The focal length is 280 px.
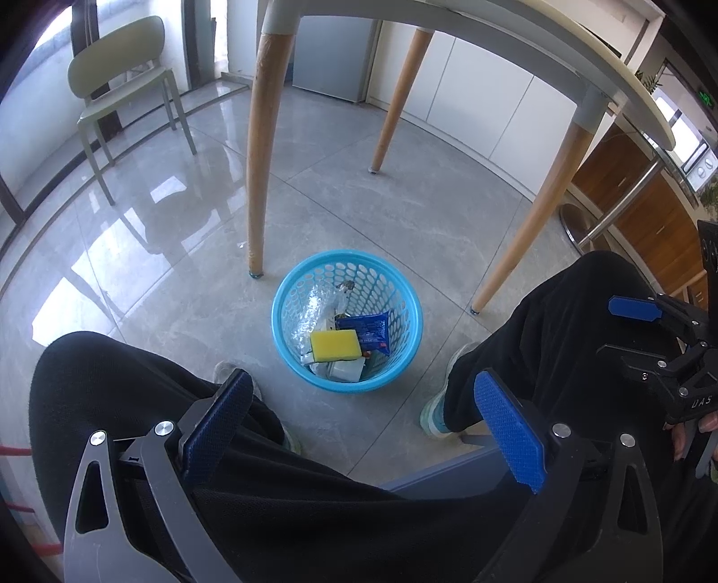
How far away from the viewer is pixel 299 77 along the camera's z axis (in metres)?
1.241

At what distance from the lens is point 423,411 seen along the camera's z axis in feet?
2.089

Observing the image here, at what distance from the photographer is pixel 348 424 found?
60.6 centimetres

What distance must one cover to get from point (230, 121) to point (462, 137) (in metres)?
1.187

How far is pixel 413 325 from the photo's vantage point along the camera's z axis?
0.493m

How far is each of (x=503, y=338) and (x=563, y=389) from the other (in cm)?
19.6

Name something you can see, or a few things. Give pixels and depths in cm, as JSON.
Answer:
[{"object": "blue perforated basket", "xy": [415, 329], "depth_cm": 48.1}, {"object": "grey tiled floor", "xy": [179, 251], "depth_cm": 73.4}]

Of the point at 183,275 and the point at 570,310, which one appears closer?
the point at 570,310

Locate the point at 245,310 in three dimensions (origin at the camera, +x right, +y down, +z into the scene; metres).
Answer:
(-0.313, 0.037, 0.692)

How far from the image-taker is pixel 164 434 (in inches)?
2.42

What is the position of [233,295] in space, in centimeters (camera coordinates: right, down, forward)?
(-35.8, -0.3, 70.3)

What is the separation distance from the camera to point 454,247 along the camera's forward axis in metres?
0.902

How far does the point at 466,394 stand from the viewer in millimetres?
483

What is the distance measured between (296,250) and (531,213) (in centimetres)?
63.6

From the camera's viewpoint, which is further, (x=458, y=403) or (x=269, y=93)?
(x=458, y=403)

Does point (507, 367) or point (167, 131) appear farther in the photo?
point (167, 131)

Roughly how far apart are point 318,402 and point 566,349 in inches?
21.34

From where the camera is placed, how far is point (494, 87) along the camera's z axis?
2.765ft
